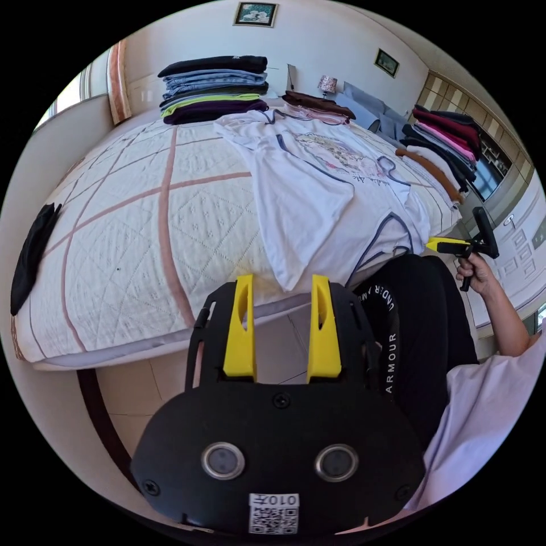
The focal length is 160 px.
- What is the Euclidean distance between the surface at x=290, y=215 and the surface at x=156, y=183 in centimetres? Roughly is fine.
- 21 centimeters
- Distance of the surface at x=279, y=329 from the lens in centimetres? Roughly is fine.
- 74 centimeters
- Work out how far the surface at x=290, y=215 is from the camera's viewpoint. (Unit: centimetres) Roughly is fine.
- 19 centimeters
